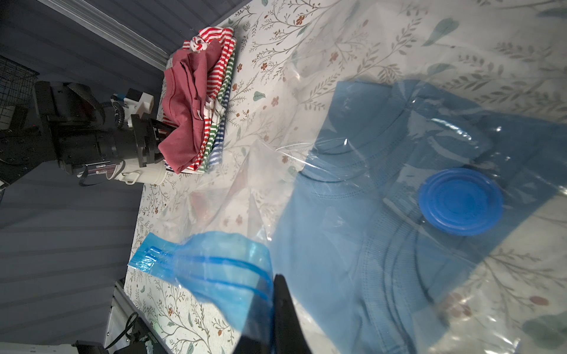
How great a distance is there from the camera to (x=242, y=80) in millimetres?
404

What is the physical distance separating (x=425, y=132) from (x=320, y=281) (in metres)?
0.191

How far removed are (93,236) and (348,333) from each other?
723mm

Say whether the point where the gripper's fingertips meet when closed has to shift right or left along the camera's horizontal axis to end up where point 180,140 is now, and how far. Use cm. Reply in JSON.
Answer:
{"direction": "left", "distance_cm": 18.1}

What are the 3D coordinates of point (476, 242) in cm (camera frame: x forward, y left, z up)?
(16.6, -16.9, -5.4)

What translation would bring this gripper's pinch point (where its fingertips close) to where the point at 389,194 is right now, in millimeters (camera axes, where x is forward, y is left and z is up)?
(116, -121, 30)

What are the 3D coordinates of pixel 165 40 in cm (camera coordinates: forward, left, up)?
(64.2, 35.3, 40.0)

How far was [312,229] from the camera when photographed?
25.8cm

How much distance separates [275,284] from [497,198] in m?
0.196

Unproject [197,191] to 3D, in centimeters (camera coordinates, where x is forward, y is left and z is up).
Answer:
(43.5, 16.9, -3.6)

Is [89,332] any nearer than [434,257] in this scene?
No

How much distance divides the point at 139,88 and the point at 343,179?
73.3 centimetres

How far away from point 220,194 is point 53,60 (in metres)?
0.580

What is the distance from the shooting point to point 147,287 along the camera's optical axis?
0.503 metres

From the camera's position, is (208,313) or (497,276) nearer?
(497,276)

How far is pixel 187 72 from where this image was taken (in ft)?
1.387

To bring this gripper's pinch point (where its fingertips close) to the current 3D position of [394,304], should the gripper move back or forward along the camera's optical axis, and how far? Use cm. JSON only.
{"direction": "forward", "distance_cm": 9.8}

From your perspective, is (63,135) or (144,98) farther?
(144,98)

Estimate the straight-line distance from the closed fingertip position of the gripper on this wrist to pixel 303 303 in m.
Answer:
0.189

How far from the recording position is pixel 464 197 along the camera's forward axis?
6.71 inches

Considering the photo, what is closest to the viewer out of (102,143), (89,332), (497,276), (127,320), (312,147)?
(497,276)

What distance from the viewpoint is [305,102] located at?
0.298 m

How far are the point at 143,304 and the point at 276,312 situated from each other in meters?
0.603

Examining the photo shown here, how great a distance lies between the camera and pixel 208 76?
41.0cm

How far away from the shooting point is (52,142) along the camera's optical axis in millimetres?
304

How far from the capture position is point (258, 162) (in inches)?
13.29

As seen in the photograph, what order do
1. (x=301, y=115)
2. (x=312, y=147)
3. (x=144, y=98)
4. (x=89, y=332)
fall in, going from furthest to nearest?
(x=89, y=332) > (x=144, y=98) > (x=301, y=115) > (x=312, y=147)
